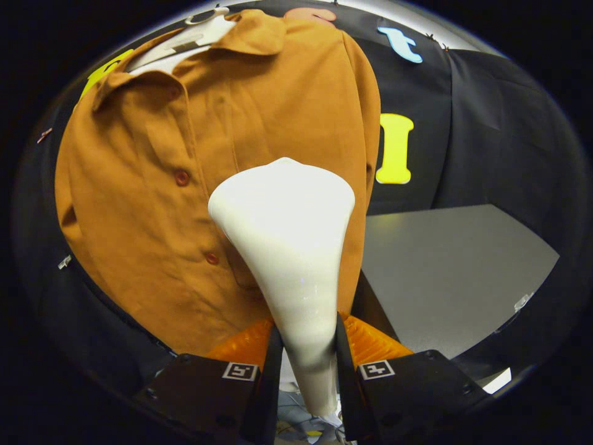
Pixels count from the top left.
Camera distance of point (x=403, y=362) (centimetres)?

About 5.6 centimetres from the camera.

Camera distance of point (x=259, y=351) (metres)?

0.085 metres from the camera.

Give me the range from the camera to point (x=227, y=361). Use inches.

Around 2.6 inches.

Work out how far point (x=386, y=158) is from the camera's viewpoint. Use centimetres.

Looks like 70.2 centimetres.

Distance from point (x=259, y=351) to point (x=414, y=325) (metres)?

Approximately 0.195 metres.

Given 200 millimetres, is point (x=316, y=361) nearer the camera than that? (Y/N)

Y

